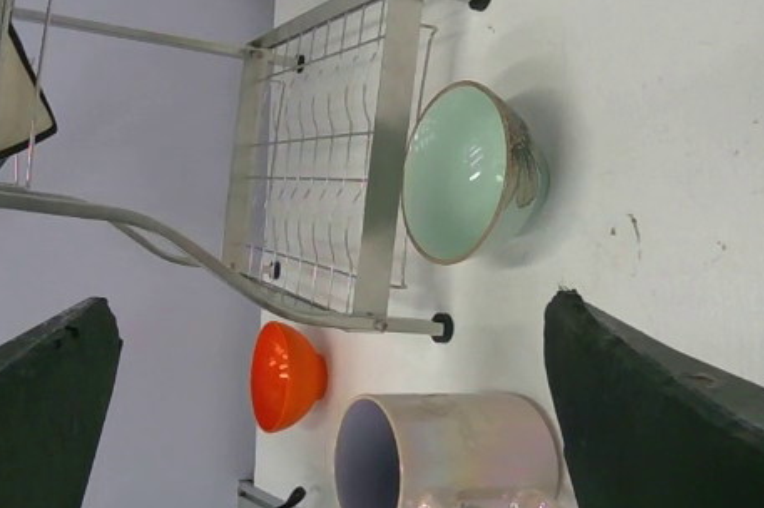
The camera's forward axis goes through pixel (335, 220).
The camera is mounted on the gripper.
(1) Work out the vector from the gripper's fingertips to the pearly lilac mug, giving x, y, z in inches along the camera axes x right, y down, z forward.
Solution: 2.2, 4.3, 9.7
